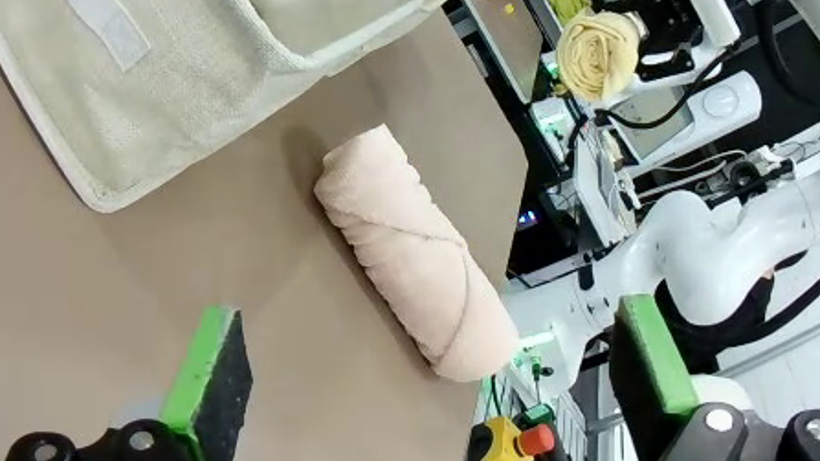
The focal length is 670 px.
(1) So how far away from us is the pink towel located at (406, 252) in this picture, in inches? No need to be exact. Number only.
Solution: 19
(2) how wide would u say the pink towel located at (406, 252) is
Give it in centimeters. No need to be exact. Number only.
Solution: 8
